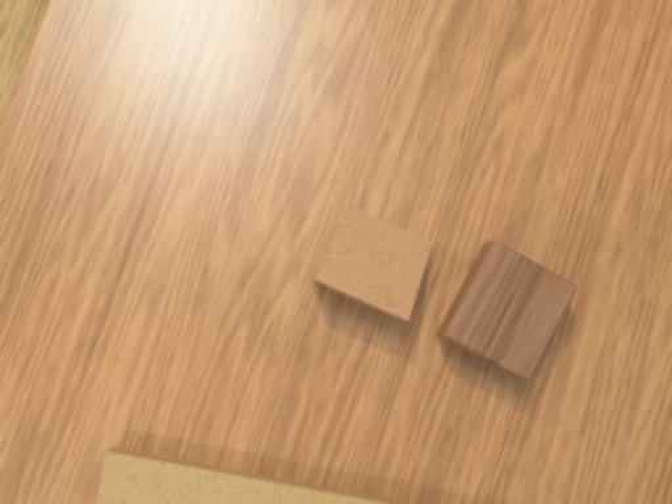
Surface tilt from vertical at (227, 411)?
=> Approx. 90°
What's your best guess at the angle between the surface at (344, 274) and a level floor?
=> Approx. 32°
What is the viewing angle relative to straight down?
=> Approx. 6°
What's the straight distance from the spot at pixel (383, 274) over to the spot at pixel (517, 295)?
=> Approx. 2.7 inches
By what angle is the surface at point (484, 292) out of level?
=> Approx. 0°
